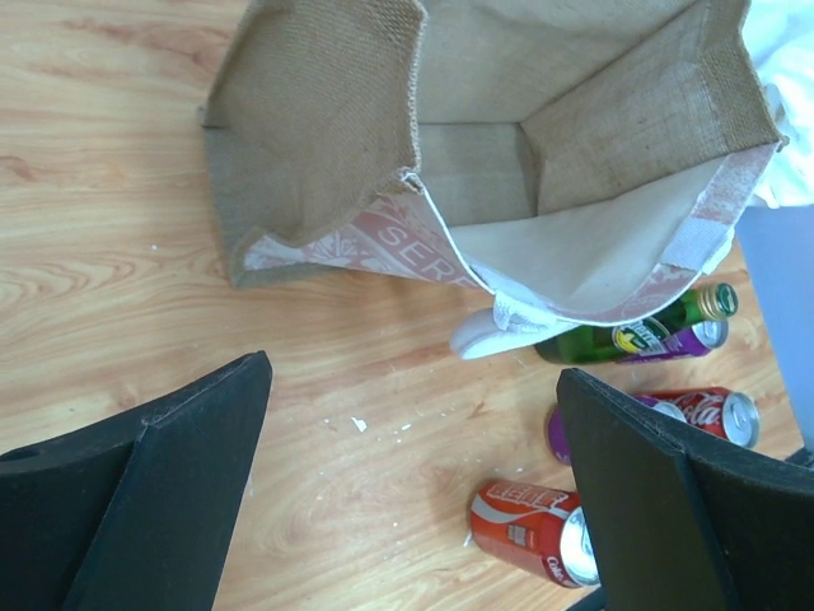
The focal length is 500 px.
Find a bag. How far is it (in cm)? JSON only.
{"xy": [555, 155], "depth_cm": 46.7}
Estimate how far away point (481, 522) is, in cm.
41.0
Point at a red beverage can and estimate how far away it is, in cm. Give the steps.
Position in the image: (527, 525)
Opposite edges: (529, 572), (545, 488)
Size in the image = sqrt((545 - 529)^2 + (572 - 488)^2) = 86 px
Actual size: about 6.1 cm
Depth = focal length * actual size / size in the image = 500 * 6.1 / 86 = 35.5 cm
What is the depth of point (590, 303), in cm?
30.8
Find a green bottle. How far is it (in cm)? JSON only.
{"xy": [586, 344], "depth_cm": 44.6}
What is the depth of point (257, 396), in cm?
13.9
